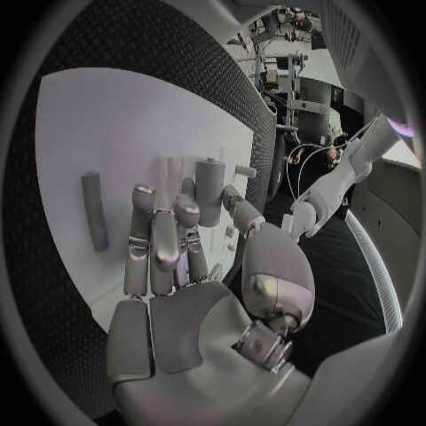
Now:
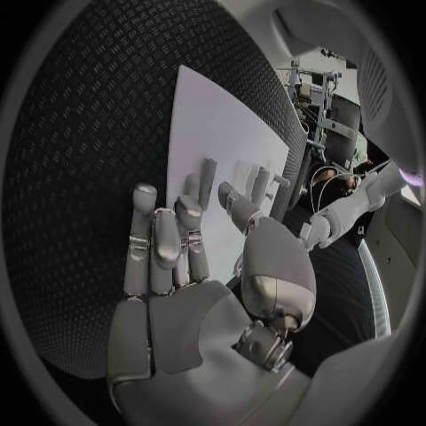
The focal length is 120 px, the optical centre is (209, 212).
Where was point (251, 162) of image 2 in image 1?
[189, 157]
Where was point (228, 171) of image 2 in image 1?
[144, 179]
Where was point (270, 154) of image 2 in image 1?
[223, 141]
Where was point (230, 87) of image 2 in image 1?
[125, 62]
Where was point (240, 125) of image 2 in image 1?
[151, 108]
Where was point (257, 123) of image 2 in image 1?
[189, 101]
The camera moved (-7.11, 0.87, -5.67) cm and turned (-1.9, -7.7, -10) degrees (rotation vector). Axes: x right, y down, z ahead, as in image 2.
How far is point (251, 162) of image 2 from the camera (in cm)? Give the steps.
Match in image 1: (189, 157)
Lens distortion: too large to triangulate
Depth ≈ 19.9 cm
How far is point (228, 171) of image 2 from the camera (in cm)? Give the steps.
Match in image 1: (144, 179)
Lens distortion: too large to triangulate
Depth ≈ 16.9 cm
